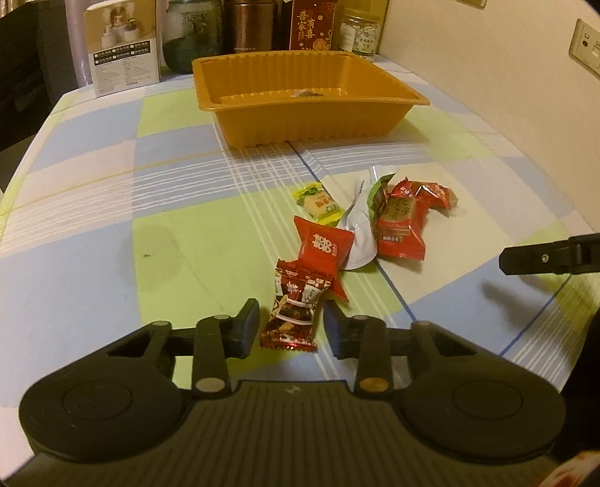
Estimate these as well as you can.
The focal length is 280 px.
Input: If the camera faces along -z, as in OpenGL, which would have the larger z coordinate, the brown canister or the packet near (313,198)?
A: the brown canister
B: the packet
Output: B
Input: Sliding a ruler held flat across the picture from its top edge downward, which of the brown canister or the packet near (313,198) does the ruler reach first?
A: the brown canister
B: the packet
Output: A
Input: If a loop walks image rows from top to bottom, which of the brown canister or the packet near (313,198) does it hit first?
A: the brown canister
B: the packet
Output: A
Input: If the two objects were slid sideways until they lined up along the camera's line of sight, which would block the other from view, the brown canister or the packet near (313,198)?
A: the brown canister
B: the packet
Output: B
